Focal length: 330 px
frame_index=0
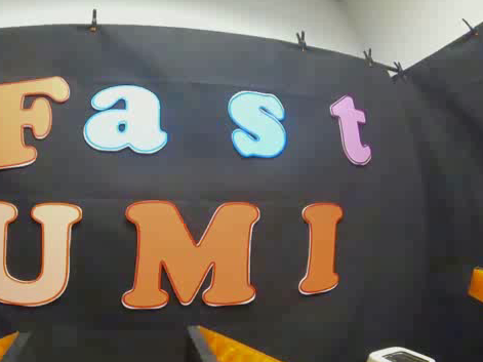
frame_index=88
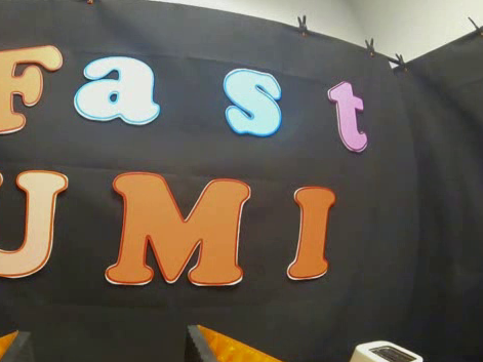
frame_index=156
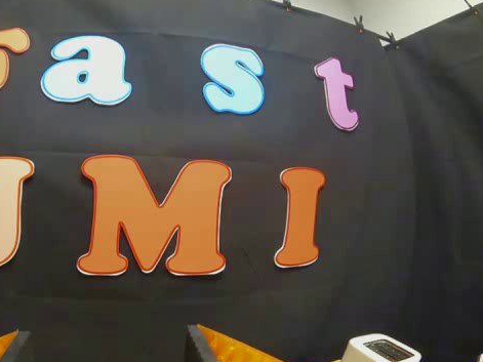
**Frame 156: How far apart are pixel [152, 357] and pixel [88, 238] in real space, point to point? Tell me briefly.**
The distance of pixel [152, 357] from pixel [88, 238] is about 40.3 cm.

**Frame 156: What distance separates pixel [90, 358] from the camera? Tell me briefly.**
Relative to the camera, pixel [90, 358] sits at a depth of 64.1 cm.

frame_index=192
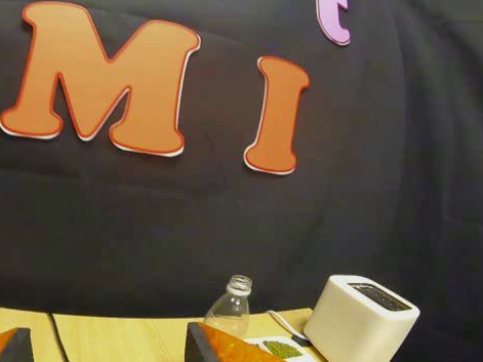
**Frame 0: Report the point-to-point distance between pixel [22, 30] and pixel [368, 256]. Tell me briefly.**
From pixel [22, 30] to pixel [368, 256] it is 151.2 cm.

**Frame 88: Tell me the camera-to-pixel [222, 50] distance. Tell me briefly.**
The z-distance from the camera to pixel [222, 50] is 101.8 cm.

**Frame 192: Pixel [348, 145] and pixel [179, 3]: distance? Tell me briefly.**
Pixel [348, 145] and pixel [179, 3] are 60.4 cm apart.

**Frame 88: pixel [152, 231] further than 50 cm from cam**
Yes

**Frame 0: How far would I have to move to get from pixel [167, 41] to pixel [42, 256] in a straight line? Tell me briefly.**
A string stretched from pixel [167, 41] to pixel [42, 256] would measure 89.9 cm.

